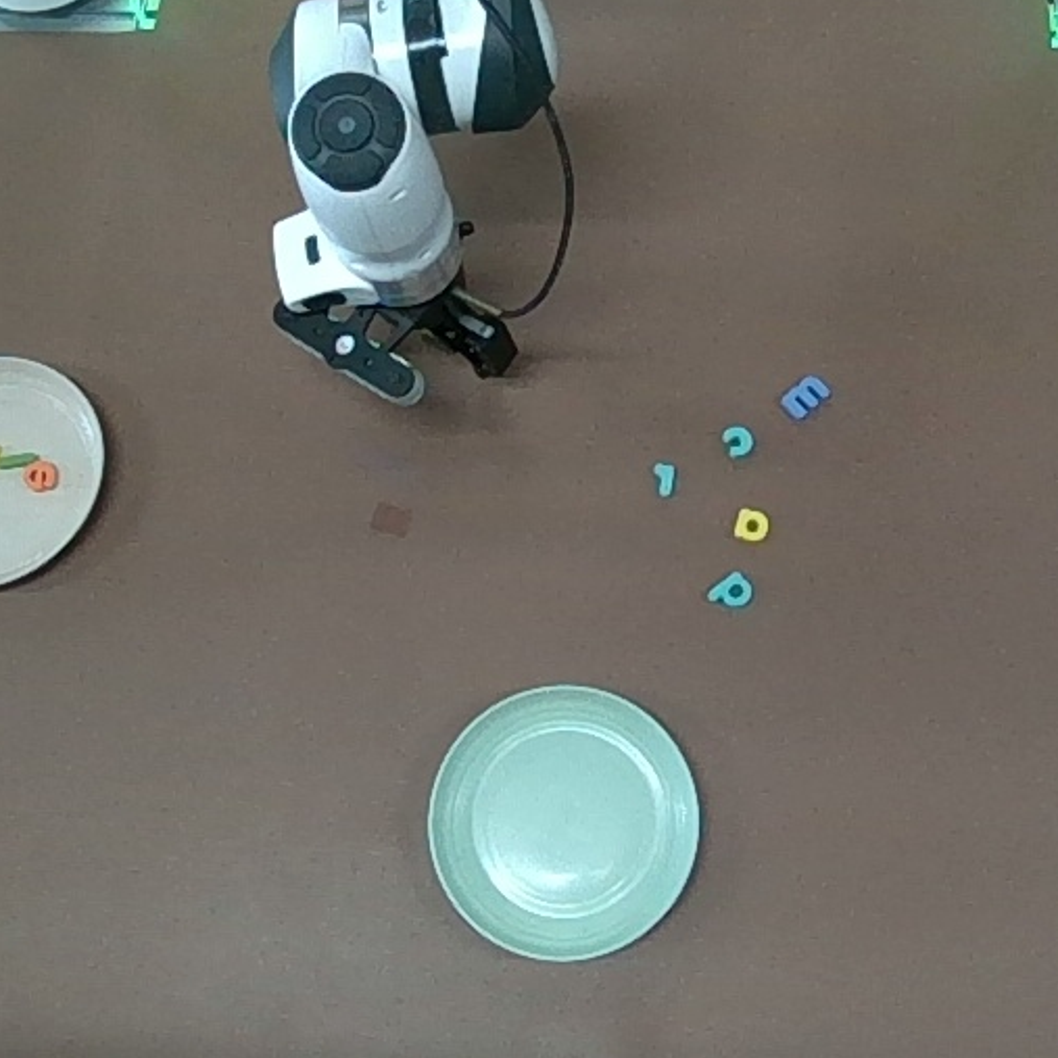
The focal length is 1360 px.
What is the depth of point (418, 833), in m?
1.02
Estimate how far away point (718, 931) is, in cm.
100.6
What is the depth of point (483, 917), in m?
0.99
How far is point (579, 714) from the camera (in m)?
1.05
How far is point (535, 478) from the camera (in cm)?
112.4
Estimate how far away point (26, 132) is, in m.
1.23
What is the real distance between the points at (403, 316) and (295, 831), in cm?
39.7
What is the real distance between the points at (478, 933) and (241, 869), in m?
0.19
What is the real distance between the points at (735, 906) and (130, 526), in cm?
56.6
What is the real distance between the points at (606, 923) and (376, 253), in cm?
51.0
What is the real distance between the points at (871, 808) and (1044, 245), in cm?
51.8
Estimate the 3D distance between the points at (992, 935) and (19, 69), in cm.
111.5
